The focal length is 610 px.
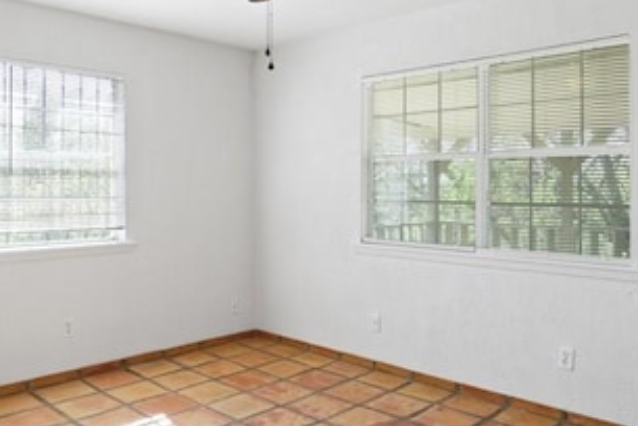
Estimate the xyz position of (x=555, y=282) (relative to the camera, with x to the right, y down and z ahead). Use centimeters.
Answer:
(133, 39, 347)

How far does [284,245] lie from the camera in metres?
5.00

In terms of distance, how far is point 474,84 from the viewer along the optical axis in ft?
12.7

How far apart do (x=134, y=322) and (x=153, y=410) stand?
1010 millimetres

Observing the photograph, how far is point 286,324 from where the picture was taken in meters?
5.02

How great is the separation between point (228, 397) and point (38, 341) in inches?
50.6

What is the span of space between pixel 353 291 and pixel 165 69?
7.08 ft

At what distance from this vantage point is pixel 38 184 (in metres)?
3.97

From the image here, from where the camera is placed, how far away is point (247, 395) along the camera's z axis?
382 cm

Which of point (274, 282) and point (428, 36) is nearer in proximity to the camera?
point (428, 36)

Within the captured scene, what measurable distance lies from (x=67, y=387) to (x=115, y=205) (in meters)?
1.25

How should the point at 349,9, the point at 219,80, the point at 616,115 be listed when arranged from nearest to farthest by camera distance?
the point at 616,115
the point at 349,9
the point at 219,80

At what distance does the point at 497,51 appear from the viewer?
144 inches

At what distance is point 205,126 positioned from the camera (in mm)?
4841

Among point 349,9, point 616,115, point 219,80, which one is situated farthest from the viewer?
point 219,80

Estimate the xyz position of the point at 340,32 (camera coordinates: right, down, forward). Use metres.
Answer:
(0.16, -1.34, 4.50)

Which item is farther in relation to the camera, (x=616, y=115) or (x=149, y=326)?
(x=149, y=326)

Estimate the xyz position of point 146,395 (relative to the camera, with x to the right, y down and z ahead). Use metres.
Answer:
(-1.06, 1.12, 3.82)

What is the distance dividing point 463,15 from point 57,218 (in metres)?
2.94

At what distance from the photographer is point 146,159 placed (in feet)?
14.7

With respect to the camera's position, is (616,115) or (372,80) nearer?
(616,115)

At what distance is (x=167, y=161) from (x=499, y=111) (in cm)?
242

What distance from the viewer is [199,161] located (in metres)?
4.82
